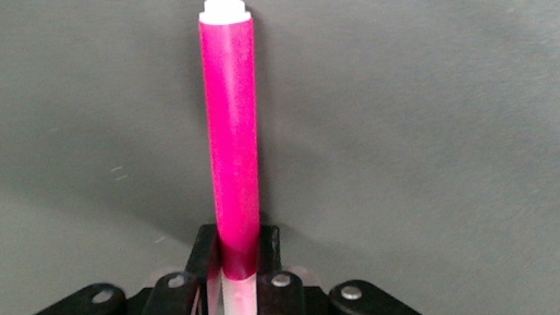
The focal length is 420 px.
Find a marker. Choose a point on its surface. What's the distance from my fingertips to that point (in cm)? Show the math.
Where the fingertips would meet: at (240, 269), depth ≈ 16.4 cm
Marker: at (226, 25), depth ≈ 11.3 cm
Forward = object depth − fingertip depth = 11.3 − 16.4 = -5.1 cm
Right of the fingertips ≈ -0.1 cm
Down from the fingertips ≈ -8.5 cm
Straight-line distance = √(forward² + right² + down²) = √((-5.1)² + (-0.1)² + (-8.5)²) = 9.9 cm
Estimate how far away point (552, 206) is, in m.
0.14
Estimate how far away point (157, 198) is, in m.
0.17
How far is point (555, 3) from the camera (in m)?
0.12
